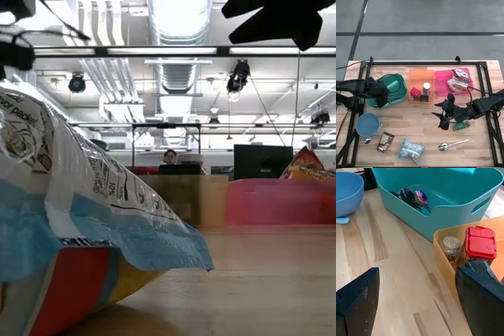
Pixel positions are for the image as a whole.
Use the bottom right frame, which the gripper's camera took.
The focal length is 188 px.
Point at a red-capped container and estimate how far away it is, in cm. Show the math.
Location: (481, 242)
Endpoints: (462, 245), (495, 245)
Apparent size = 495 - 462 = 33 px
Real size ≈ 5.0 cm
Distance = focal length · real size / apparent size = 188 · 5.0 / 33 = 28.5 cm
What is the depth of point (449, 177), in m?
0.499
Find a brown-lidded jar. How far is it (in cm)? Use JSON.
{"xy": [451, 246], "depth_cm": 33.1}
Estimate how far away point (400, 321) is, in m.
0.302
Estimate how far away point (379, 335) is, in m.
0.289
